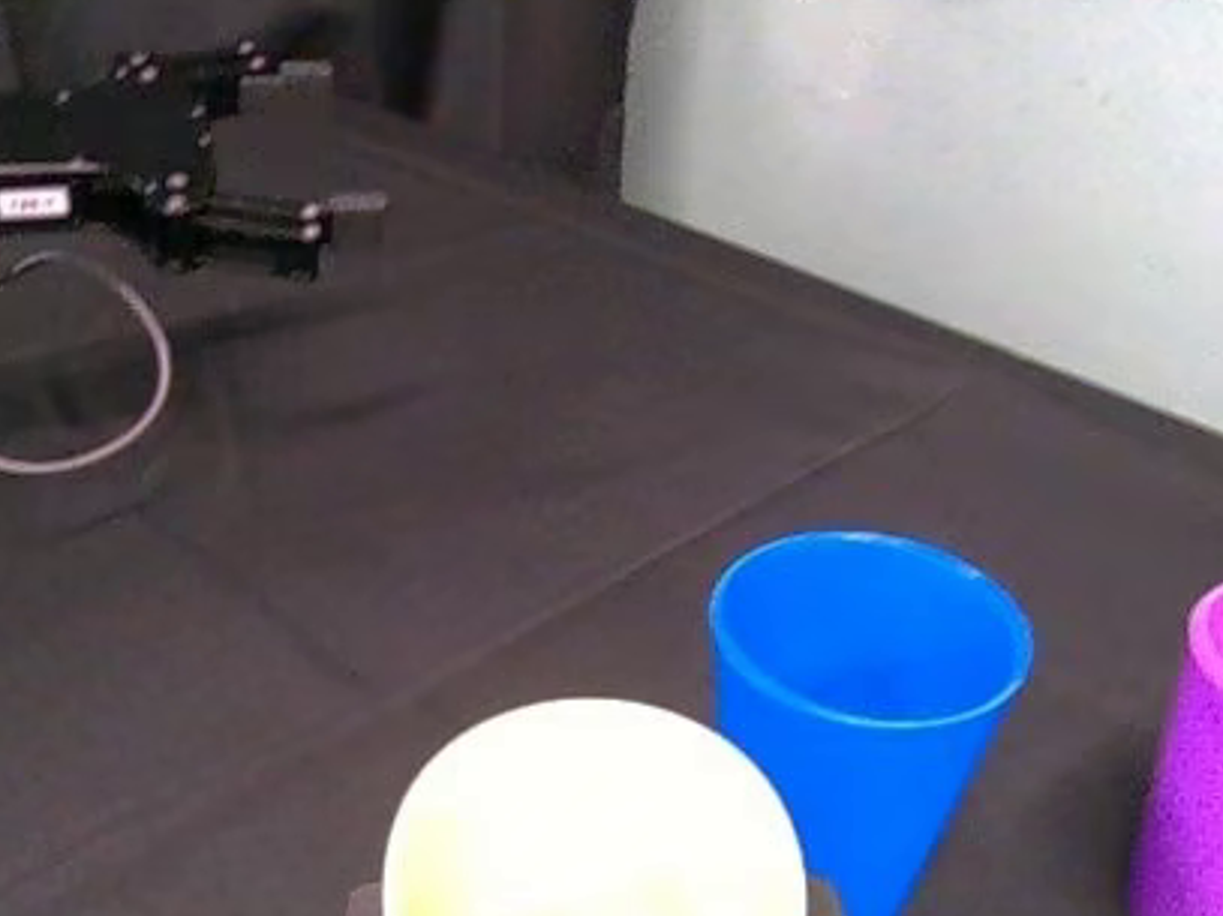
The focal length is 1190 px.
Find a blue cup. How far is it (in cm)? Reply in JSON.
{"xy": [875, 659], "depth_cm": 28.1}
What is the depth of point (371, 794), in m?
0.314
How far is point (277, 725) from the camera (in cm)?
33.5
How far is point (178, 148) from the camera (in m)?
0.381
